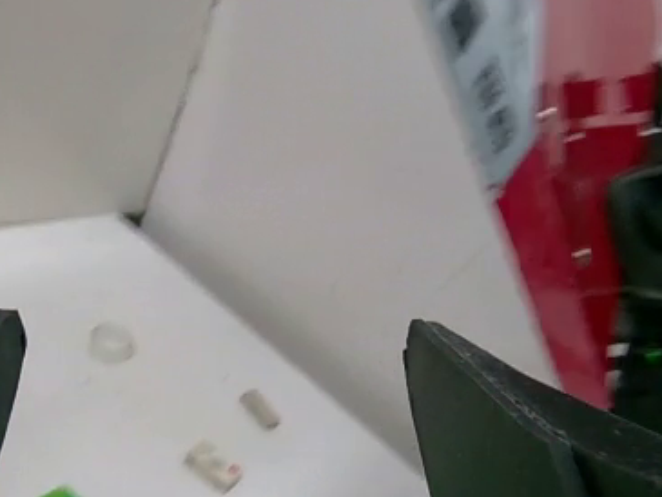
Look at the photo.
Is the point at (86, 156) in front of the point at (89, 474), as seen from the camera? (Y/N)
N
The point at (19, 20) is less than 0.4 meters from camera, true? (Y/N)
N
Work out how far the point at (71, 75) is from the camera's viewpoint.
0.872 meters
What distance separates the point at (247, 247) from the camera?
1.051 meters
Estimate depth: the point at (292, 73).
0.959 meters
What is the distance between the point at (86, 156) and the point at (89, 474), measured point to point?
0.493 meters
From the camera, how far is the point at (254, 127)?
1.007 meters
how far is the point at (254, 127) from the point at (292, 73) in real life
0.098 meters
